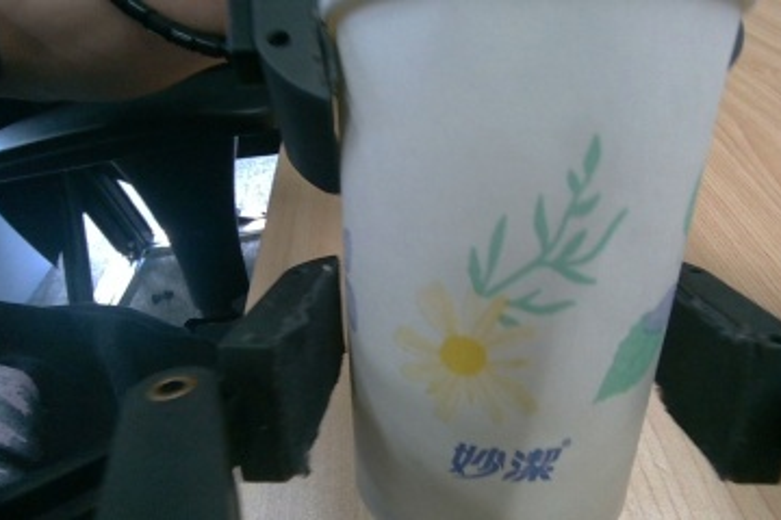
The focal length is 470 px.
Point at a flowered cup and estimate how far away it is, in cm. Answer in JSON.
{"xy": [534, 102], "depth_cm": 5.5}
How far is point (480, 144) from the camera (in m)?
0.057
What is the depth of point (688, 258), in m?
0.245
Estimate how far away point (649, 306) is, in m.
0.069
